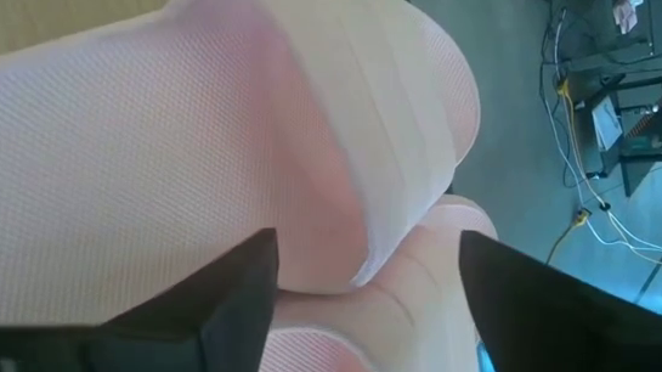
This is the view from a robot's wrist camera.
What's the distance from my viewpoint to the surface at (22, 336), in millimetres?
The surface at (22, 336) sits about 35 millimetres away.
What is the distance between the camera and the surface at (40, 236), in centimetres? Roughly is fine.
12 centimetres or so.
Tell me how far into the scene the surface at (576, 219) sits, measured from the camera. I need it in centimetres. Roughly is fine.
Its depth is about 259 centimetres.
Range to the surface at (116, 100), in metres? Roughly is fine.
Close to 0.13 metres.
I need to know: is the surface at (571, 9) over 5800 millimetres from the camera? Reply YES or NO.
NO.
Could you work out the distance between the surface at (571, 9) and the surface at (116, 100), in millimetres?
About 2892 millimetres.
